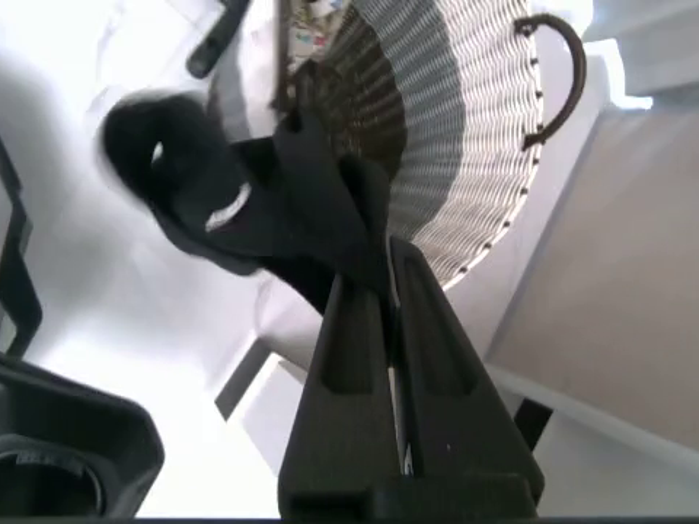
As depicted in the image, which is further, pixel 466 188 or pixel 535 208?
pixel 535 208

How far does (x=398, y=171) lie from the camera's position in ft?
2.673

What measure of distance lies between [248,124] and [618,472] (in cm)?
100.6

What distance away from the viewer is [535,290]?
4.016 ft

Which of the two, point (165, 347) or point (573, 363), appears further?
point (573, 363)

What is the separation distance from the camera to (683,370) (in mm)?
924

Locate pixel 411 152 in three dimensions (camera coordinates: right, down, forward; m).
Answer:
(0.105, -0.187, 0.803)

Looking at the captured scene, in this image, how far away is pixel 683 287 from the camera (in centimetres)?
99.4

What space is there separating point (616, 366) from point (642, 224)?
13.73 inches

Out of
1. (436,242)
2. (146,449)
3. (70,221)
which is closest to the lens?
(146,449)

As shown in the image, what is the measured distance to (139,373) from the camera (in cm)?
82.5

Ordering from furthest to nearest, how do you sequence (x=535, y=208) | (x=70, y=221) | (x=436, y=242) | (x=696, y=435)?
(x=535, y=208) → (x=696, y=435) → (x=70, y=221) → (x=436, y=242)

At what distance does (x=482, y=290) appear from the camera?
1.208 meters

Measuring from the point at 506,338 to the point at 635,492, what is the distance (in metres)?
0.418

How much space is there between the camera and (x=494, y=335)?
1.237 meters

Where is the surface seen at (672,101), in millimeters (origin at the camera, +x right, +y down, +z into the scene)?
(838, -418, 1223)

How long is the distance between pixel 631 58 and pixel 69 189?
1.389 m

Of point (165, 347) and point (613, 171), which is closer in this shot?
point (165, 347)

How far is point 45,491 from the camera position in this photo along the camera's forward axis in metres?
0.282

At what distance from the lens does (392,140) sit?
83.2 cm

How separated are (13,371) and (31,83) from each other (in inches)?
23.46

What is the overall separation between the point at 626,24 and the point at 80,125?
127.6 cm

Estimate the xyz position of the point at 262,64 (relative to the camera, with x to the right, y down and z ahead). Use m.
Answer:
(-0.088, -0.200, 0.474)
